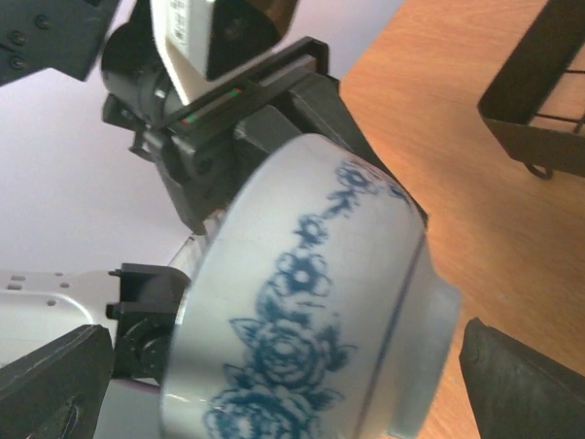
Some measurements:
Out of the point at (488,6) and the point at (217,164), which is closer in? the point at (217,164)
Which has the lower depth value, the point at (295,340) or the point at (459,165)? the point at (295,340)
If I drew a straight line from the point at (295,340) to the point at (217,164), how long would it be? 9.5 cm
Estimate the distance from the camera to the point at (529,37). 24.1 cm
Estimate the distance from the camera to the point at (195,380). 8.4 cm
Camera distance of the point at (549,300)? 22.5 cm
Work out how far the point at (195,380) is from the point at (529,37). 27.8 cm
